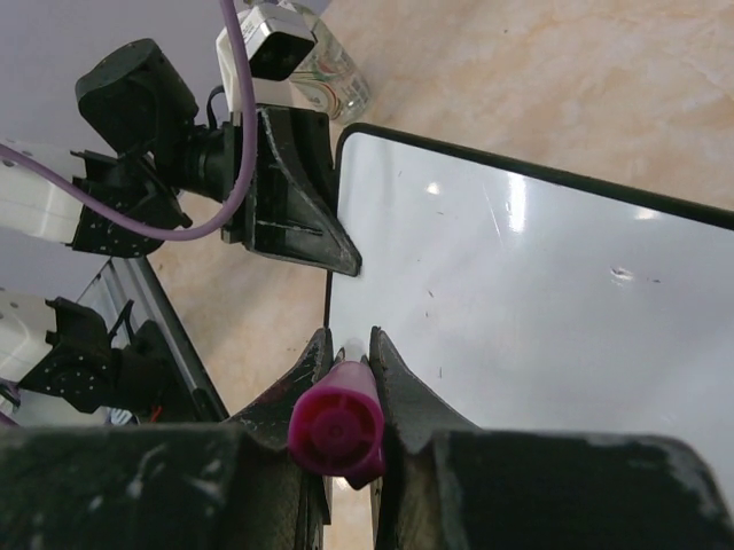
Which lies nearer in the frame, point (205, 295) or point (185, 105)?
point (185, 105)

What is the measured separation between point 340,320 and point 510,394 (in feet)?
0.44

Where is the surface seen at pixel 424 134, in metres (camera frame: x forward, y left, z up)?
(0.456, -0.059, 0.146)

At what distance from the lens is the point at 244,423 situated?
75 millimetres

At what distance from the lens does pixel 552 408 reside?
8.50 inches

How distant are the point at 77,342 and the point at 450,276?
36.4 centimetres

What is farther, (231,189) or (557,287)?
(231,189)

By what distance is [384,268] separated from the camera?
280 millimetres

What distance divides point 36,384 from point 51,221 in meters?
0.17

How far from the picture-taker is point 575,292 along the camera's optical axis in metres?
0.20

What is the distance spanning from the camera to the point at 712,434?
0.552 feet

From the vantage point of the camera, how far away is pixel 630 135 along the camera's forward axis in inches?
13.26

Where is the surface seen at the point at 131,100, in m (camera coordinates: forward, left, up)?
(0.298, 0.158, 0.120)

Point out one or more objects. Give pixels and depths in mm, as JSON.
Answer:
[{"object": "magenta marker", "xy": [335, 426], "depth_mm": 71}]

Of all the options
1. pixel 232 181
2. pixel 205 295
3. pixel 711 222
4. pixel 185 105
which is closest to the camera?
pixel 711 222

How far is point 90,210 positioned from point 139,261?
1.242 ft

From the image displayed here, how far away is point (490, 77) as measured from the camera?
1.433 feet

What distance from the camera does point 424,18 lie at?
0.53 meters
